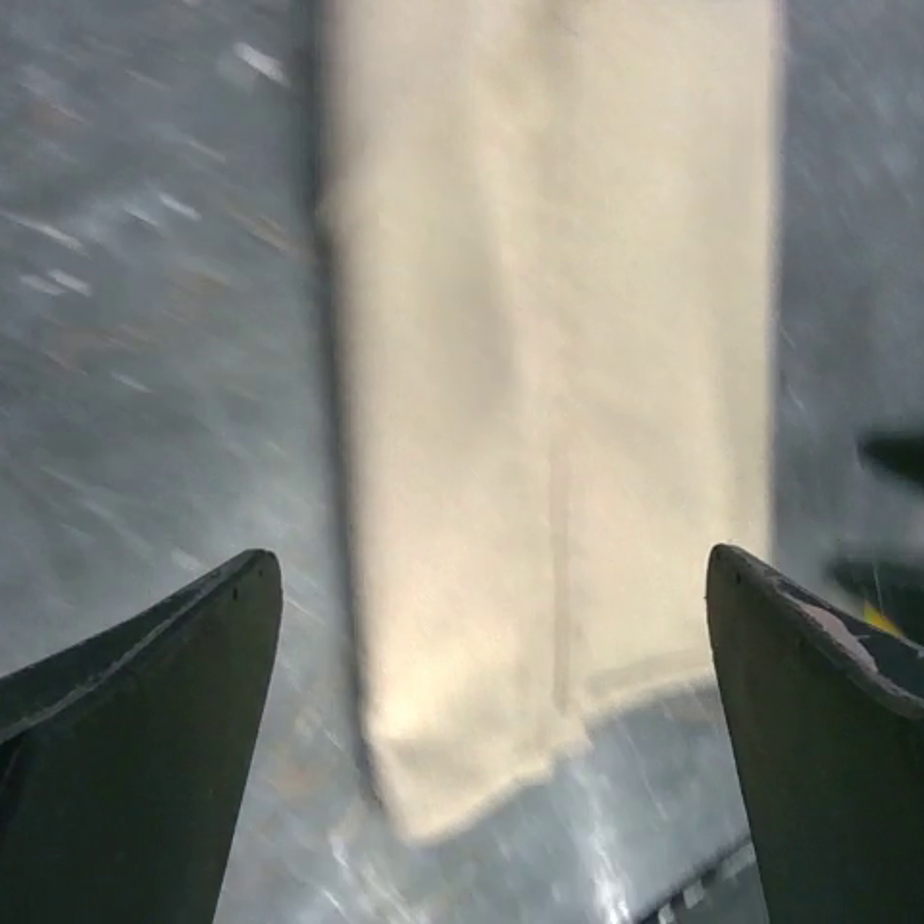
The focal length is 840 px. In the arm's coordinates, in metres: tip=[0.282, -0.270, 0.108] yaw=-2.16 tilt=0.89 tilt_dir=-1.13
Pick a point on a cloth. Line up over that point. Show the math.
Cloth: at (551, 183)
Spot straight below the gripper: (299, 486)
Offset right in the picture ≈ 0.084 m
Offset up in the picture ≈ 0.089 m
Picture right, in the arm's axes = (cos(yaw), sin(yaw)) = (cos(-2.16), sin(-2.16)) = (-0.556, -0.831)
Picture up, in the arm's axes = (-sin(yaw), cos(yaw)) = (0.831, -0.556)
Move = offset right × picture right + offset up × picture up = 0.084 × (-0.556, -0.831) + 0.089 × (0.831, -0.556) = (0.027, -0.119) m
New position = tip + move = (0.282, -0.270) + (0.027, -0.119) = (0.309, -0.389) m
Distance to move = √(0.027² + (-0.119)²) = 0.122 m
Lined up before the move (within 0.02 m)? 0.122 ≥ 0.02, so no
